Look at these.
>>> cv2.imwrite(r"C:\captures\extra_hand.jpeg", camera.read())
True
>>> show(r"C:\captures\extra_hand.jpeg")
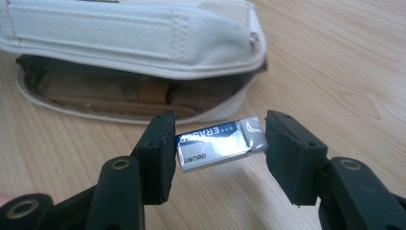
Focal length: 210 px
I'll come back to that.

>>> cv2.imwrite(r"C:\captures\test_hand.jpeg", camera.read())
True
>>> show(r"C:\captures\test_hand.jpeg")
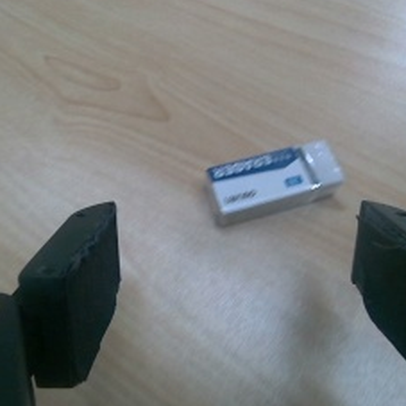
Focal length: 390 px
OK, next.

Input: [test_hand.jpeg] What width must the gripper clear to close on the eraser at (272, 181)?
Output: 20 millimetres
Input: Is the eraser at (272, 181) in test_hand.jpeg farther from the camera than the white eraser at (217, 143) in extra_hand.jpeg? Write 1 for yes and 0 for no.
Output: 1
